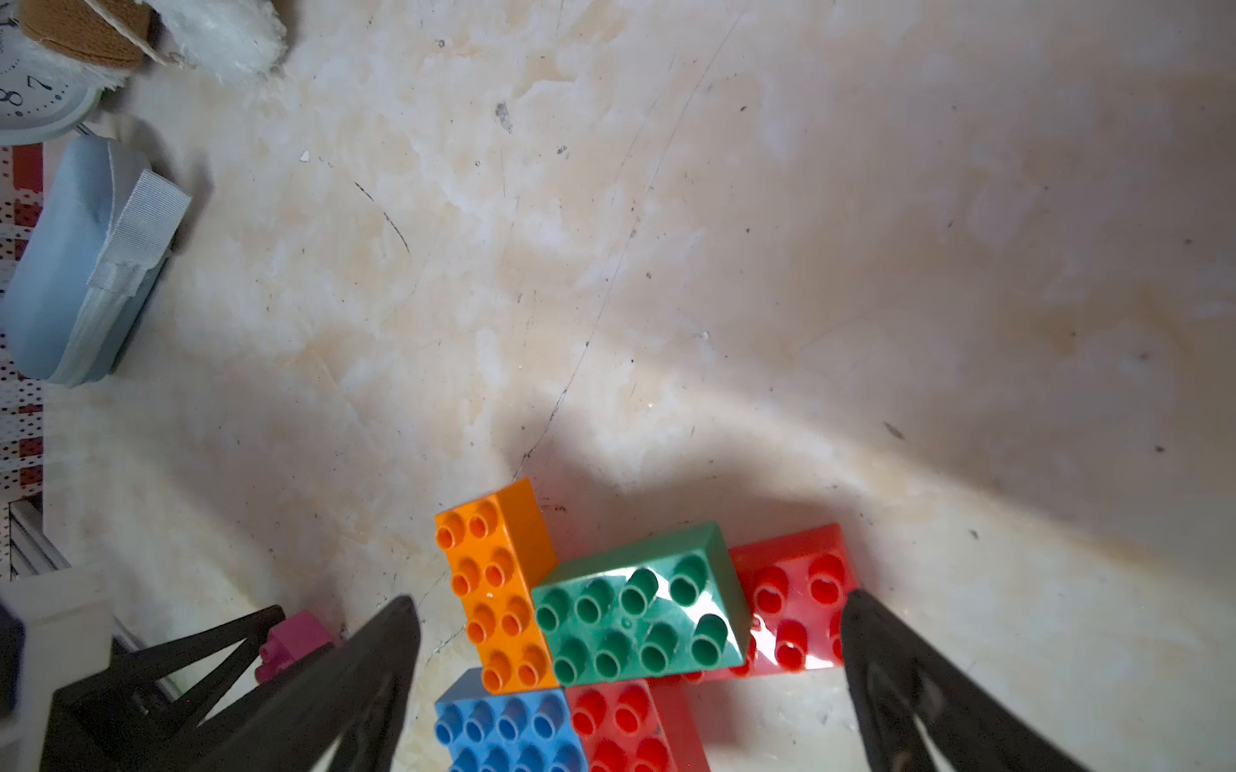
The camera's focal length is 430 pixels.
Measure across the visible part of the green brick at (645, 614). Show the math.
Physical span ≈ 6.6 cm
Endpoints: (546, 641), (741, 589)
Span in pixels = √((741 − 546)² + (641 − 589)²) = 202 px
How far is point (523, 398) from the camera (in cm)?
18.6
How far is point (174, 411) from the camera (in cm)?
30.4
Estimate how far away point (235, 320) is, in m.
0.266
